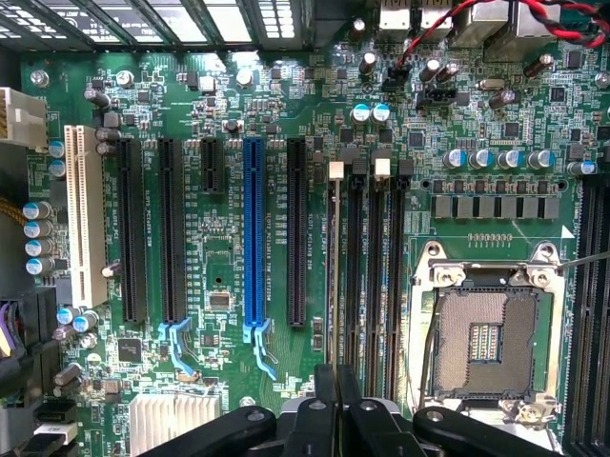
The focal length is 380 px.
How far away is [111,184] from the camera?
187 mm

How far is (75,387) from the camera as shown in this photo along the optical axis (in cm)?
19.7

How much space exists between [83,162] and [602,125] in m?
0.248

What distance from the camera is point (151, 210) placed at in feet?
0.619

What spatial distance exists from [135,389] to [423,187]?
183mm

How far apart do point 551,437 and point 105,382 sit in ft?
0.755

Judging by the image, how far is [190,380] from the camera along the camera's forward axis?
0.197m

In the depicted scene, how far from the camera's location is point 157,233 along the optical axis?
19.0 cm

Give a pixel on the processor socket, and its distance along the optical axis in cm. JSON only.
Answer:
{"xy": [485, 339], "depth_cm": 19.0}

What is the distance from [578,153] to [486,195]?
0.160 ft

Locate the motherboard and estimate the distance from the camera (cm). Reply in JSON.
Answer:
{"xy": [218, 258], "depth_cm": 19.1}

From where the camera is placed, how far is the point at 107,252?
19.0 cm

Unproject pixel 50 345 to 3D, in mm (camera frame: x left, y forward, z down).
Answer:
(127, 185, 56)

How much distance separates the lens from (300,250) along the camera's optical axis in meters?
0.185

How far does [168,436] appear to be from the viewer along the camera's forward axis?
0.631 ft

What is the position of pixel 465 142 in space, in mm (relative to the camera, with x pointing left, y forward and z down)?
(-79, 183, -44)
